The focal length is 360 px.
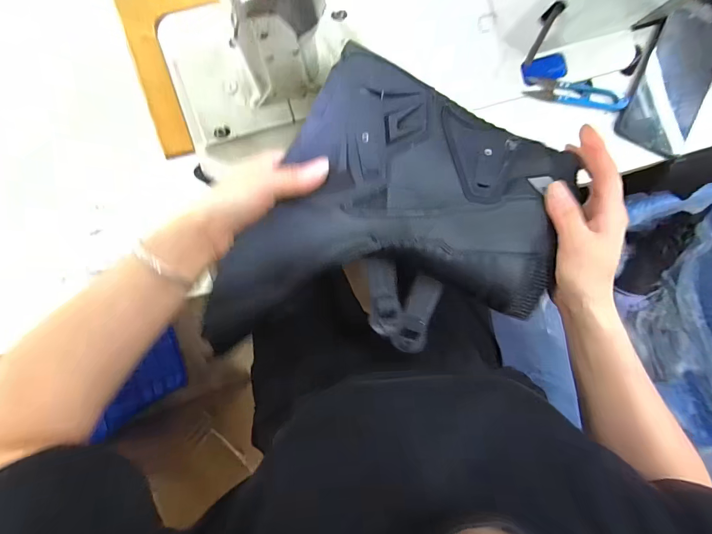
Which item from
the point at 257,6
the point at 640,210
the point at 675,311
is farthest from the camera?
the point at 675,311

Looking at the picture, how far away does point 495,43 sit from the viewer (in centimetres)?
40.2

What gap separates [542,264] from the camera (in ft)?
1.05

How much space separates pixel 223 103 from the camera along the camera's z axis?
1.271 feet

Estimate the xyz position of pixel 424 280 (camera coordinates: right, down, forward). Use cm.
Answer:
(7.2, 1.4, 37.8)

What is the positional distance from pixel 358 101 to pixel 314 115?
0.04m

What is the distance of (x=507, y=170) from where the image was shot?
0.32 m

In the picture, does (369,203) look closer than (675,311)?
Yes

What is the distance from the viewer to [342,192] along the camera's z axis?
31.1 cm

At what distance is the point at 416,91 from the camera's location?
0.32 m

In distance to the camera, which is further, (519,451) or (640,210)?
(640,210)

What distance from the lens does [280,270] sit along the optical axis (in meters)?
0.31

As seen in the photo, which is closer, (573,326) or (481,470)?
(481,470)

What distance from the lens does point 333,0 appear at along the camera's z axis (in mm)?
385

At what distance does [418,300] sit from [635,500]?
22.1 centimetres

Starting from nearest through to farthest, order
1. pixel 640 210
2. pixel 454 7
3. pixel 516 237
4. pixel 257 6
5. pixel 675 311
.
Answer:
pixel 257 6
pixel 516 237
pixel 454 7
pixel 640 210
pixel 675 311

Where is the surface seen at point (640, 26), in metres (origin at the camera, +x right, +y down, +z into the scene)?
(0.322, -0.273, 0.406)

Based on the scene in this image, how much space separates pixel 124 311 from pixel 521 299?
34.4cm

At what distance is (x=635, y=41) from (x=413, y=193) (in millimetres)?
350

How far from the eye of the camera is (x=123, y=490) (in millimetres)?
244

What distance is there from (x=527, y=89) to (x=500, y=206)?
0.19 m

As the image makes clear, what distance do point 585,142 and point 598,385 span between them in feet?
0.73

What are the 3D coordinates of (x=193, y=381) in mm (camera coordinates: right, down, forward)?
(-526, 372, 1162)
